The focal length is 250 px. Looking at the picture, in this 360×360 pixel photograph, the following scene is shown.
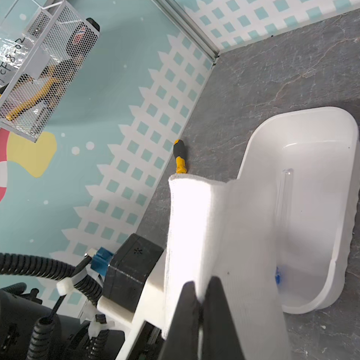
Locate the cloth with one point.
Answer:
[206,220]

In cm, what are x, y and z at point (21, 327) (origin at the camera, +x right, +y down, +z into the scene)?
(-10.0, 8.7, 17.7)

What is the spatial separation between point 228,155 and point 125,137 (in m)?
0.34

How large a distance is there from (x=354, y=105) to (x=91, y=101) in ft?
1.97

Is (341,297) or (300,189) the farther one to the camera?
(300,189)

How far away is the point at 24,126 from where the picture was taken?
495mm

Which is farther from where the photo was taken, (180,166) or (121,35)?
(121,35)

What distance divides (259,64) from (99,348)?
59.3cm

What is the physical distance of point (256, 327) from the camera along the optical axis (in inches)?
4.54

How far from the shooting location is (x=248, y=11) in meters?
0.61

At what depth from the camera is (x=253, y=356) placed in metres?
0.11

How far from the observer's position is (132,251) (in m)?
0.16

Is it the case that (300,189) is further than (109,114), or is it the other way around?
(109,114)

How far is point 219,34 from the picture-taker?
2.437ft

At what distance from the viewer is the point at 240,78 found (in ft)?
2.04

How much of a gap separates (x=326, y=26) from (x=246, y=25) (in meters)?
0.24

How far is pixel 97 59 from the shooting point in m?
0.66

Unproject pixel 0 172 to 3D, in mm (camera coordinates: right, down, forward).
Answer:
(-408, -20, 608)
